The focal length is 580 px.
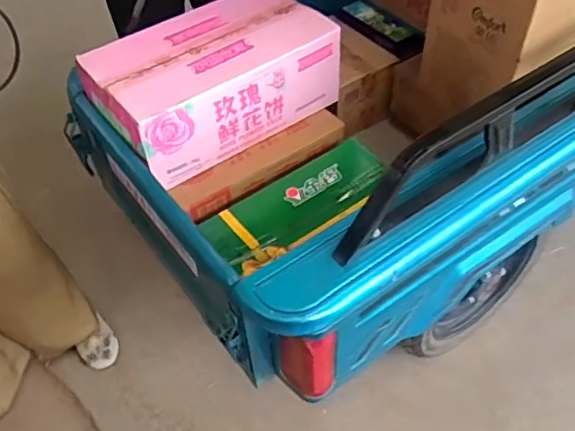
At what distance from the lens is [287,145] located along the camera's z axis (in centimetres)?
120.1

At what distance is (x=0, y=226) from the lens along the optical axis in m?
1.050

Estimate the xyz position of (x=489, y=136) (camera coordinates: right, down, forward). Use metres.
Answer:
(0.315, -0.123, 0.899)

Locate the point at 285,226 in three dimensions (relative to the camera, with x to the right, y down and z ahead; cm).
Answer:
(-0.4, 2.0, 110.6)

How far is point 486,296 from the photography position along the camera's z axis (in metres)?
1.302

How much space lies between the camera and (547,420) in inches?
50.51

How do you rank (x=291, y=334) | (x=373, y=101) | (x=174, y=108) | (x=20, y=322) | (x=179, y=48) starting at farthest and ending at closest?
(x=373, y=101) → (x=20, y=322) → (x=179, y=48) → (x=174, y=108) → (x=291, y=334)

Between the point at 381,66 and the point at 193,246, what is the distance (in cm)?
68.9

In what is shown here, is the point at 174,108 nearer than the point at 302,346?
No

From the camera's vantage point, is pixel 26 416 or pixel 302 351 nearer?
pixel 302 351

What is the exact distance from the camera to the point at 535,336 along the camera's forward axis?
1.422 metres

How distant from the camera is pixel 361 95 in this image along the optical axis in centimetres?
138.6

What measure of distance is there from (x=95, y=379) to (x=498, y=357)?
0.989m

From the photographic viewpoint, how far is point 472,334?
1.439 m

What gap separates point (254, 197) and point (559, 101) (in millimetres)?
584

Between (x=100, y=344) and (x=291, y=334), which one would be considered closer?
(x=291, y=334)

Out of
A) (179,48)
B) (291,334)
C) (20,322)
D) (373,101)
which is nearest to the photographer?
(291,334)

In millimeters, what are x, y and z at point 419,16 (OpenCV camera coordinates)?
(320, -483, 1400)

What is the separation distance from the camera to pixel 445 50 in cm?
113.7

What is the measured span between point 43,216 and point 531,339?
1.263 meters

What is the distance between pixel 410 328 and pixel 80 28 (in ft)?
3.798

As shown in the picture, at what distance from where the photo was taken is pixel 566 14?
3.374ft

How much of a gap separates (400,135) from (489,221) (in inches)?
19.08
